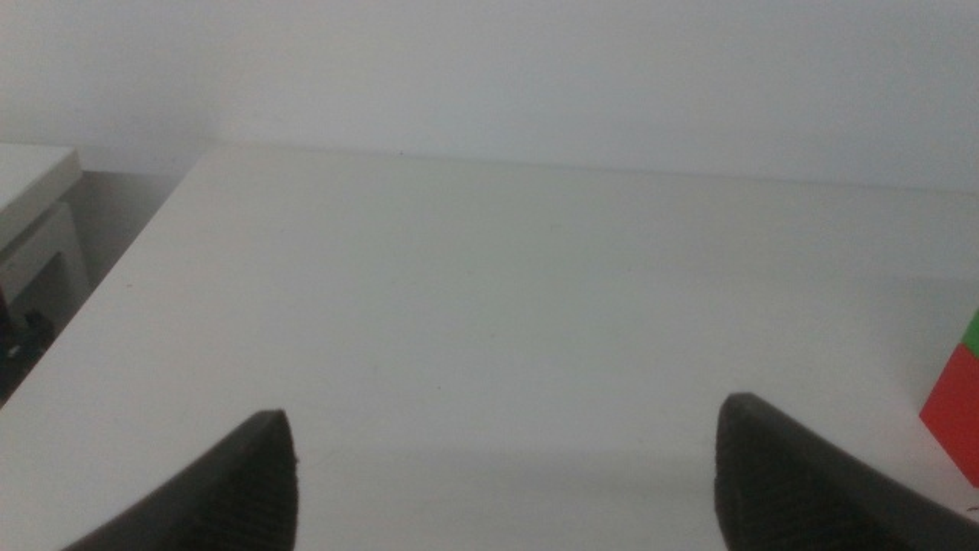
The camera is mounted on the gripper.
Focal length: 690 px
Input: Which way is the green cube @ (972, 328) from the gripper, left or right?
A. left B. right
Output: B
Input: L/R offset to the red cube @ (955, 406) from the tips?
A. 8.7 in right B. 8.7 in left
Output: A
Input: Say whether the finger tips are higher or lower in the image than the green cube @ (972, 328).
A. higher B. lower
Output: B
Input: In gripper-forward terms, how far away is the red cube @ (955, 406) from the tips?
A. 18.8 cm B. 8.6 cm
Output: A
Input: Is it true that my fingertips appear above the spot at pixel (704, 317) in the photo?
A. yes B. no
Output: B
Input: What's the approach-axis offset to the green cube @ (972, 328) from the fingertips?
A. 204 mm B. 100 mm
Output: A
